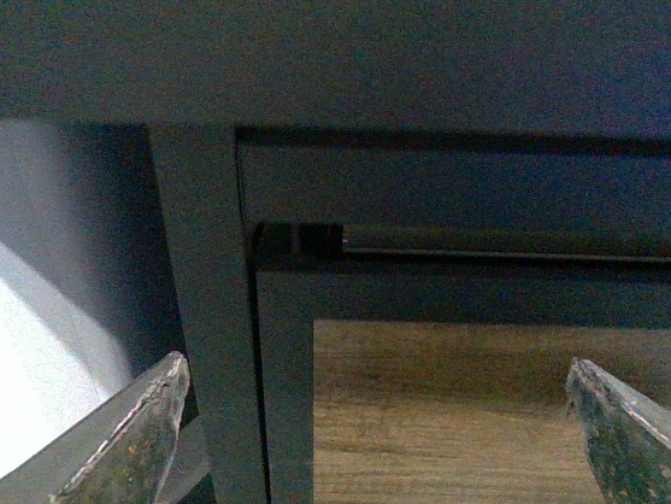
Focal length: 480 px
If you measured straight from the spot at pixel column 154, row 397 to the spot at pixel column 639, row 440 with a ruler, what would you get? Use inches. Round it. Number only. 3
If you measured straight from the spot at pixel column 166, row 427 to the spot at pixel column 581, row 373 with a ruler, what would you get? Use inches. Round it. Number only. 3
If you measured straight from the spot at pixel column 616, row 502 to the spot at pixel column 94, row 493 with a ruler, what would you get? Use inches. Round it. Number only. 3
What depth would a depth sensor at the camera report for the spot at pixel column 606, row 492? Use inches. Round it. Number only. 3
